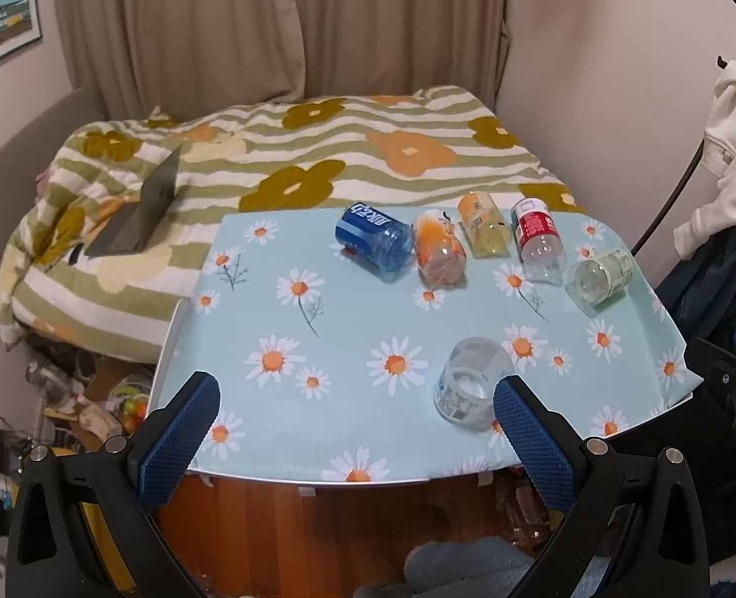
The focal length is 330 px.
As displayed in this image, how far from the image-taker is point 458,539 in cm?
76.8

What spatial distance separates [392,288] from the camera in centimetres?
40.3

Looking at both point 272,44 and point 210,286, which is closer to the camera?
point 210,286

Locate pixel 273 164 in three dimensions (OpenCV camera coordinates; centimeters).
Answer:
(-29.8, -42.3, 93.1)

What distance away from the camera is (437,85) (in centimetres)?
135.4

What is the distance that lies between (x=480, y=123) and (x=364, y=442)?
3.988 ft

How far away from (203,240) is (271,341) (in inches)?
19.85

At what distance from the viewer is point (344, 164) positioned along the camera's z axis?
2.769 feet

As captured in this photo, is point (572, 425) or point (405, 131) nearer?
point (572, 425)

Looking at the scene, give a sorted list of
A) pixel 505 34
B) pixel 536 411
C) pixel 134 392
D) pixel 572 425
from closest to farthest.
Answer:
1. pixel 536 411
2. pixel 572 425
3. pixel 134 392
4. pixel 505 34

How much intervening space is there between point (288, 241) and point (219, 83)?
1291 mm

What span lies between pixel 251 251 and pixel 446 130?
37.29 inches

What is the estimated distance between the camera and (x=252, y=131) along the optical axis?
3.505 feet

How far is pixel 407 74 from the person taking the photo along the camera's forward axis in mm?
1332

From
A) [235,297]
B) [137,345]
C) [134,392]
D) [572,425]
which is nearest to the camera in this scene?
[572,425]

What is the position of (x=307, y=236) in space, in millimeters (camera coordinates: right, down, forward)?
(-88, -90, 458)

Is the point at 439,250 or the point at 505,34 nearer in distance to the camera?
the point at 439,250

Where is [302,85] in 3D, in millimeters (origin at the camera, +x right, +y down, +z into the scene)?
(-279, -928, 1172)

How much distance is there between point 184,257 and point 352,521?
88.1cm

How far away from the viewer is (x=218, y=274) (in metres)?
0.411

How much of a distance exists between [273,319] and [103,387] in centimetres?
88.5

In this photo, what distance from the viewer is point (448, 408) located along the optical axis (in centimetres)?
28.8

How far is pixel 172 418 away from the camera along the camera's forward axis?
3.09 inches
